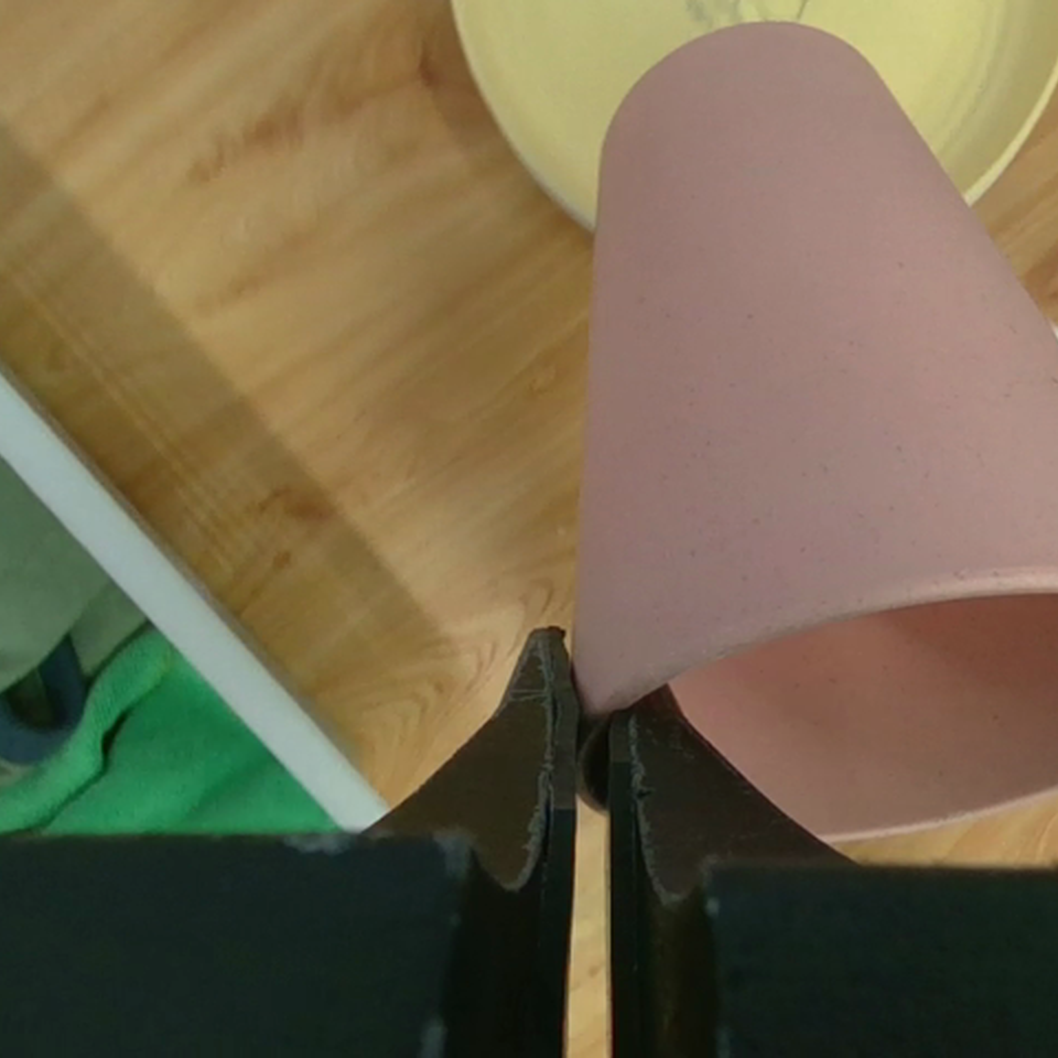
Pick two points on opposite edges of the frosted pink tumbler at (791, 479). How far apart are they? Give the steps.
Real size ≈ 7.4 cm
Endpoints: (576, 620), (1042, 316)
Apparent size = √((1042 - 576)² + (620 - 316)²) = 556 px
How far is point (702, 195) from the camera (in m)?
0.147
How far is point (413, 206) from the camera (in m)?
0.332
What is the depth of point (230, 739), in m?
0.312
